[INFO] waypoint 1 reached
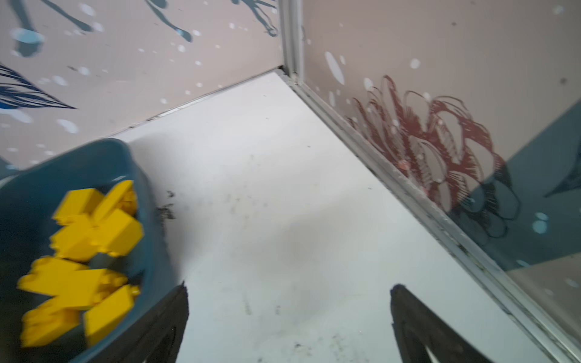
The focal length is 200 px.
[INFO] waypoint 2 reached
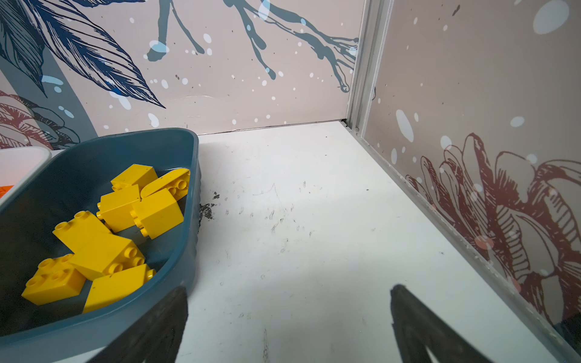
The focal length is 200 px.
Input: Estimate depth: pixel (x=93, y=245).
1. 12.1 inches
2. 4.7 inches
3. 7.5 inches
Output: 3. 7.5 inches
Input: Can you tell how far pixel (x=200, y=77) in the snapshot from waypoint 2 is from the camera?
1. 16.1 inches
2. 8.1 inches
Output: 1. 16.1 inches
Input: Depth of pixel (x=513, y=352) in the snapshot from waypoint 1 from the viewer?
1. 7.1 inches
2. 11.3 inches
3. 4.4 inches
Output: 1. 7.1 inches
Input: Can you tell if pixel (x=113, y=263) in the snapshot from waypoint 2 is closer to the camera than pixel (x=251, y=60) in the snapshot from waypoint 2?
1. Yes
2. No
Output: 1. Yes
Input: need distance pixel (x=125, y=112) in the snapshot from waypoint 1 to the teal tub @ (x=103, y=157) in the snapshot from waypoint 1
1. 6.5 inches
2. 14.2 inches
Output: 1. 6.5 inches
